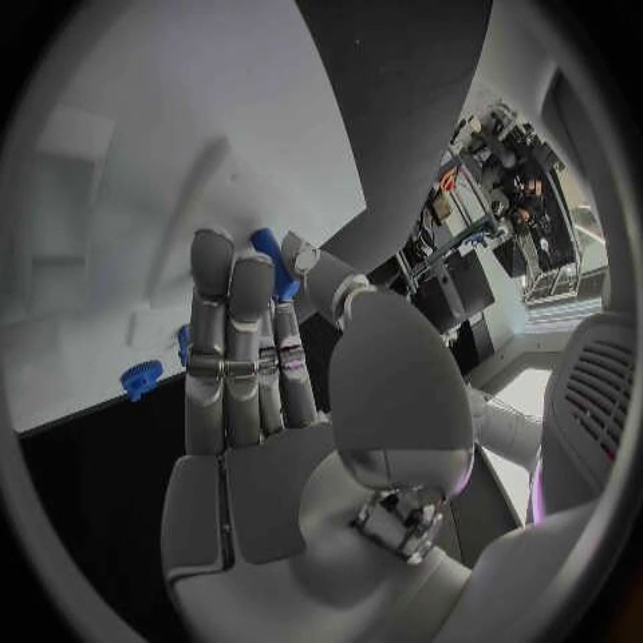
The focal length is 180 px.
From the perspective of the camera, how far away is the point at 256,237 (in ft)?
0.378

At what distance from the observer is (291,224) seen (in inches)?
5.49

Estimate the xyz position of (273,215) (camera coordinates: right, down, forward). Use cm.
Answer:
(-3.0, -6.0, 11.7)

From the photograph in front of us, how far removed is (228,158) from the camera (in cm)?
6.5

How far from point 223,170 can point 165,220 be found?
3.6 centimetres

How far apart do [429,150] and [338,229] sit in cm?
13.2

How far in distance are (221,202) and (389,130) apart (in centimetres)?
12.9

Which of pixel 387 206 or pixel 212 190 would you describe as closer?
pixel 212 190

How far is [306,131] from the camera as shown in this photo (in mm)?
76

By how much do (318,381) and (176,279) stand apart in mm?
1686

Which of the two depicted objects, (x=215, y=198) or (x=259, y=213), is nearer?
(x=215, y=198)

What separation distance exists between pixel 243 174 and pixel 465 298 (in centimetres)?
122.2

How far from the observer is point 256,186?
0.088 meters

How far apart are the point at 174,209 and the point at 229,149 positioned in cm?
3.6

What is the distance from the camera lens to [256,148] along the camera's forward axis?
6.9 centimetres

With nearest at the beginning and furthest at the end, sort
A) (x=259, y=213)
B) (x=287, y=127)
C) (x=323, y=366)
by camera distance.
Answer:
1. (x=287, y=127)
2. (x=259, y=213)
3. (x=323, y=366)

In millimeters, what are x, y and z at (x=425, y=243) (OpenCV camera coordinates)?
(1046, -600, 1485)

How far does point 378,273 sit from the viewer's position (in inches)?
48.49

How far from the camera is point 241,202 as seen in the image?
0.298 feet

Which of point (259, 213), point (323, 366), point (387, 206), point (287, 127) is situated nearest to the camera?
point (287, 127)

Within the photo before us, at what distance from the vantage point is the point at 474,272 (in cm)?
81.1

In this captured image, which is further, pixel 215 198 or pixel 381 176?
pixel 381 176

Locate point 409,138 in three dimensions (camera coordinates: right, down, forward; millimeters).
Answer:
(83, -131, 117)
